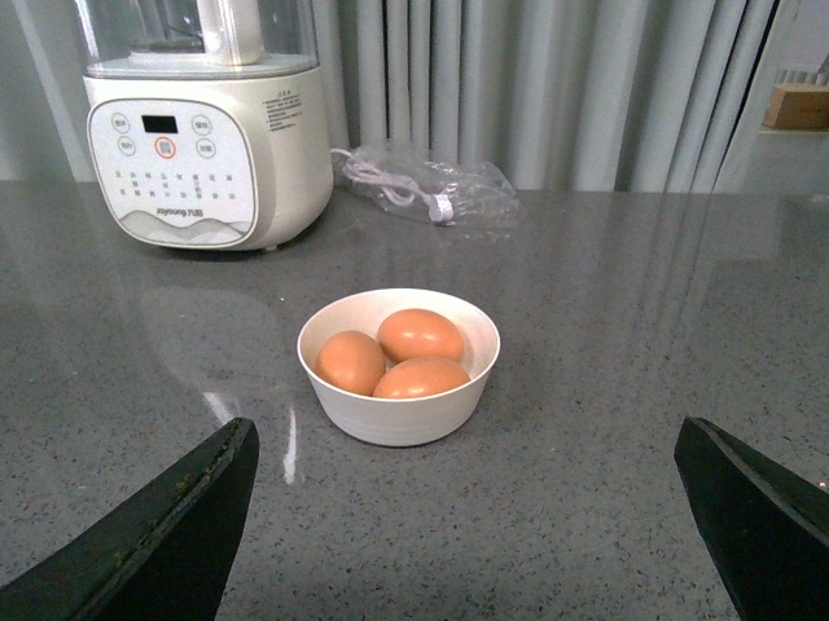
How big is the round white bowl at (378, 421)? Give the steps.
Real size ≈ 10.8 cm
Edges: (305, 367), (491, 367)
Size in pixels = 491 - 305 = 186 px
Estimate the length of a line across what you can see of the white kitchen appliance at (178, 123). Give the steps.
Real size ≈ 21.2 cm
Edges: (88, 132), (324, 109)
Size in pixels = √((324 - 88)² + (132 - 109)²) = 237 px
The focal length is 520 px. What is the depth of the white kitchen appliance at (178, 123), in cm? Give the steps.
Distance from the camera = focal length · real size / size in pixels = 520 · 21.2 / 237 = 46.5 cm
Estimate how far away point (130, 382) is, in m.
0.34
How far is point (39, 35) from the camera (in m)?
0.63
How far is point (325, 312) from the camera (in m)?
0.32
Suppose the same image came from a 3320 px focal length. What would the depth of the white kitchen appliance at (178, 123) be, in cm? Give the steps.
Distance from the camera = focal length · real size / size in pixels = 3320 · 21.2 / 237 = 297.0 cm
